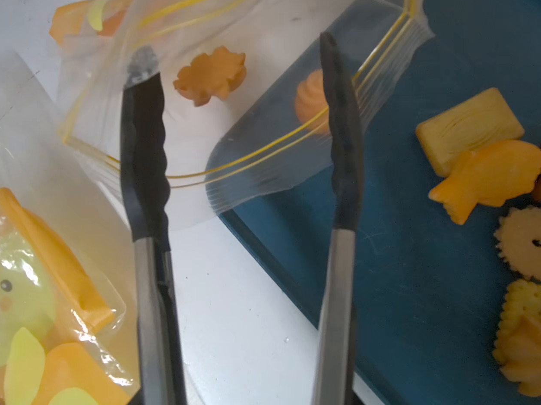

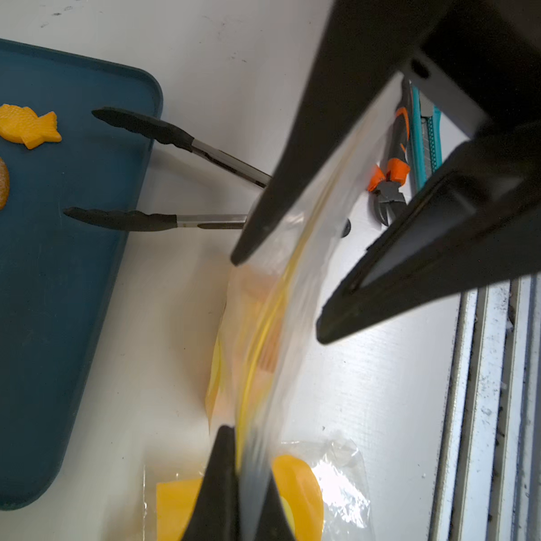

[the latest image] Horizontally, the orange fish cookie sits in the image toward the left.
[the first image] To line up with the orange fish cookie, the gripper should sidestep right.
